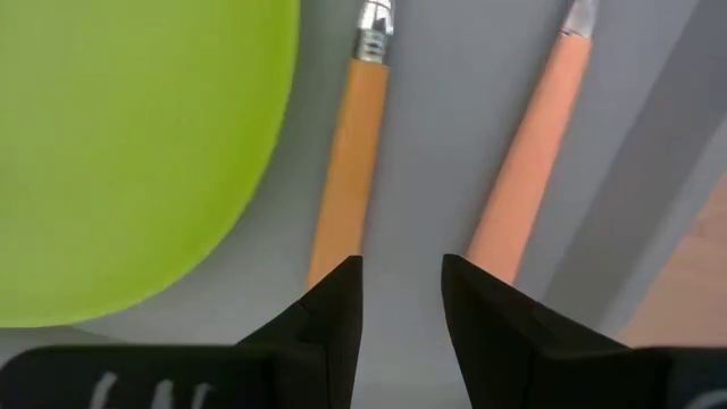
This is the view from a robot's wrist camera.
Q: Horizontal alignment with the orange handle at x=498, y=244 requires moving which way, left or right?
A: Right.
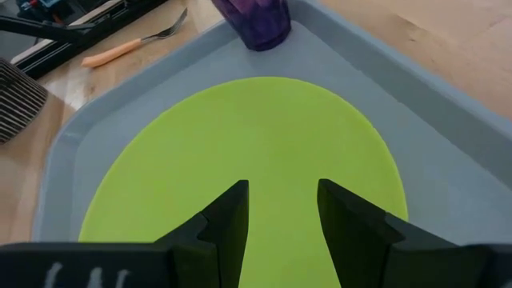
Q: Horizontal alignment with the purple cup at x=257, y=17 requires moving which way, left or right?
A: Left.
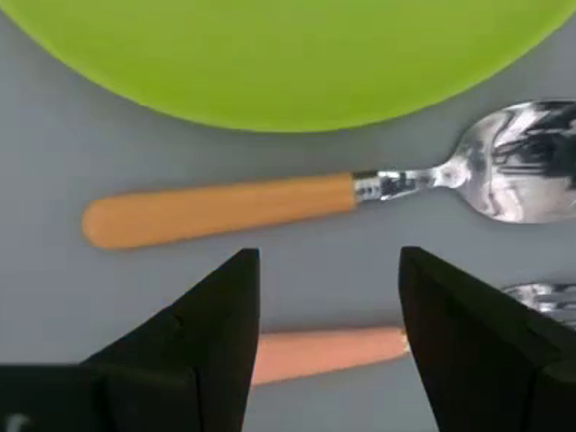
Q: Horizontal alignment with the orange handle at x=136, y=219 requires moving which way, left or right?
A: Left.
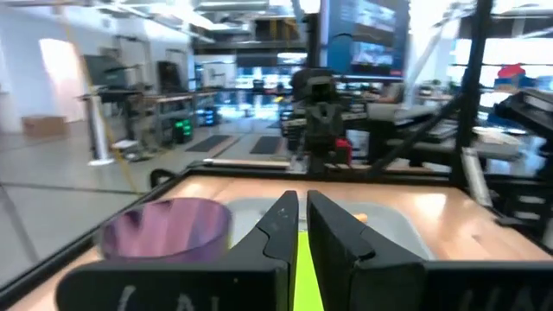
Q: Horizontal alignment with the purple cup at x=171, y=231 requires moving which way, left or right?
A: Left.
